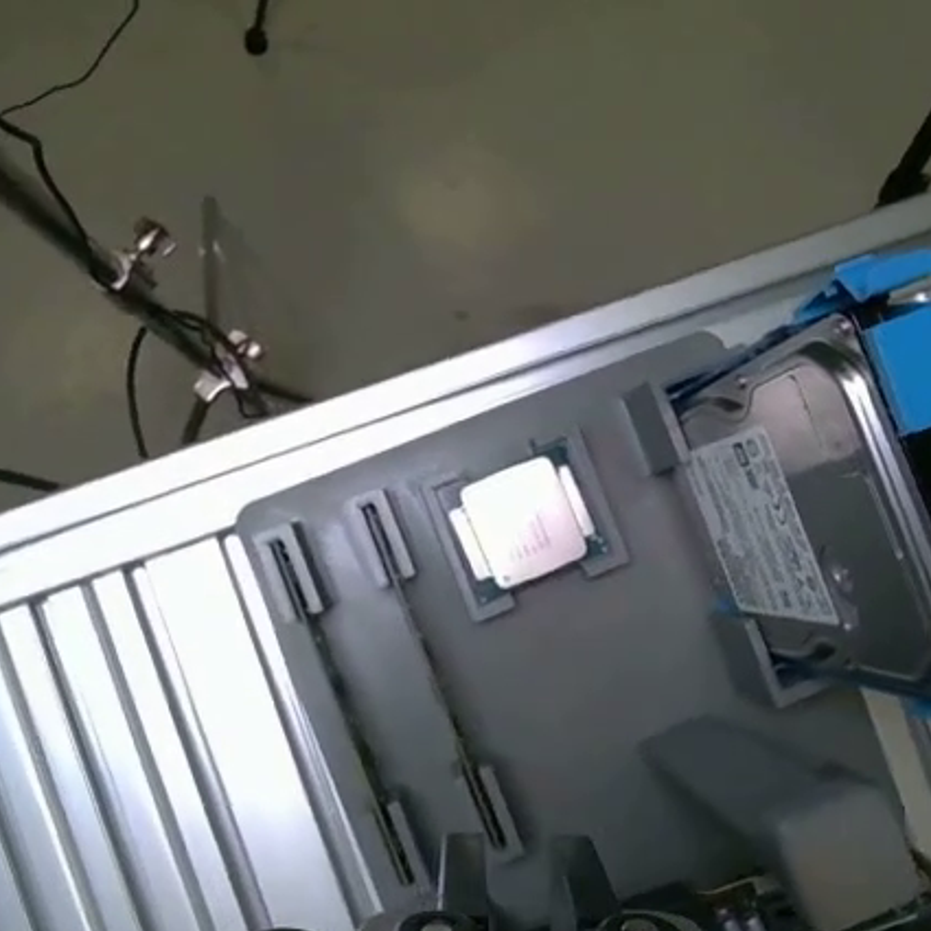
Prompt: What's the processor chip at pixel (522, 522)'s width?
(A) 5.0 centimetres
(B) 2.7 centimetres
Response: A

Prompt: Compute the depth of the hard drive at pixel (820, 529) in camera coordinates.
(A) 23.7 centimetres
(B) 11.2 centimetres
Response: A

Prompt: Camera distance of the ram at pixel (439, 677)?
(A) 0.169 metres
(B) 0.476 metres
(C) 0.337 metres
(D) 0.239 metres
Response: C

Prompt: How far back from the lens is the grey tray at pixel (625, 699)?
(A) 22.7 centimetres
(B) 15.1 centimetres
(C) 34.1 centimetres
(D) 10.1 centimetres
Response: C

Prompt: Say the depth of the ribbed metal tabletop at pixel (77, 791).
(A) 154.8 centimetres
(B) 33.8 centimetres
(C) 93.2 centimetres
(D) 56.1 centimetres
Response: B

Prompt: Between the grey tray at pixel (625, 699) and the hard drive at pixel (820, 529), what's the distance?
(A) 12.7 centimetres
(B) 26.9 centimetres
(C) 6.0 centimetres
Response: A

